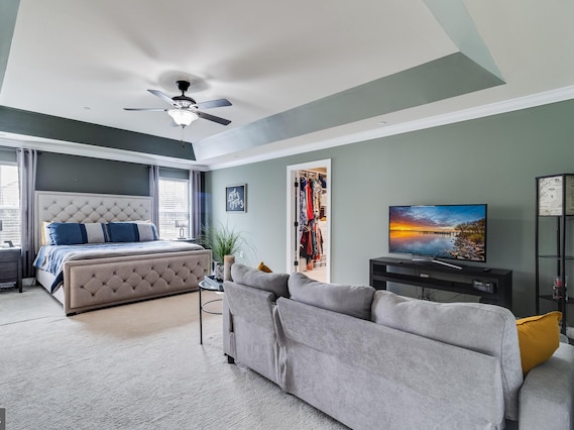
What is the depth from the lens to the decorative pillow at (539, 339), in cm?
135.3
